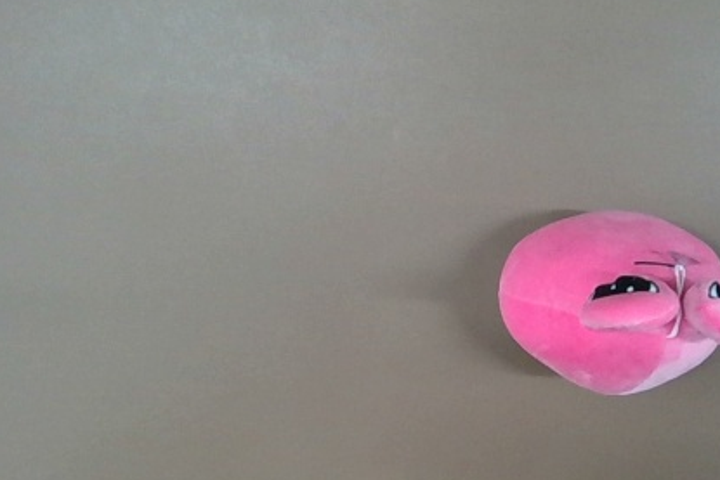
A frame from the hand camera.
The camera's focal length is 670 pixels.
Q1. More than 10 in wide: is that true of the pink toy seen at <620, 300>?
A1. No

